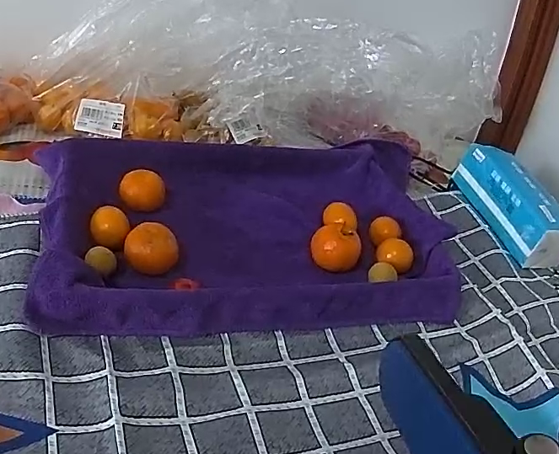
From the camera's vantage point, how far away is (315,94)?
0.56 meters

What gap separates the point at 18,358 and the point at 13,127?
32.5 centimetres

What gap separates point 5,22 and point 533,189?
2.130 feet

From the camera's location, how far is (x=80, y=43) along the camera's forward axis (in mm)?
500

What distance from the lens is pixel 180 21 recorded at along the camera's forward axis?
538 mm

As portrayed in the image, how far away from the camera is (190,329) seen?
353mm

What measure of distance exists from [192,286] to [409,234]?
8.98 inches

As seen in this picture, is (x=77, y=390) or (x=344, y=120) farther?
(x=344, y=120)

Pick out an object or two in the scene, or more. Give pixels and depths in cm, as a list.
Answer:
- purple towel [241,297]: 35.8 cm

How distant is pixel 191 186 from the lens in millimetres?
500

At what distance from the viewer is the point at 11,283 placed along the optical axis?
0.34 metres

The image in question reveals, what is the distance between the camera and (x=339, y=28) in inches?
19.59

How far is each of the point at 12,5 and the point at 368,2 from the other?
463 millimetres

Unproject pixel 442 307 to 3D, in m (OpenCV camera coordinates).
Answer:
(0.142, 0.070, 0.430)

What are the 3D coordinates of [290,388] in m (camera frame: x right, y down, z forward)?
(0.010, 0.110, 0.343)

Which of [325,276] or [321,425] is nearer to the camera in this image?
[321,425]

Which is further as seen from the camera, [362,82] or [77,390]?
[362,82]

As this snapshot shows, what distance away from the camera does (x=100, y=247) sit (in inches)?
14.59
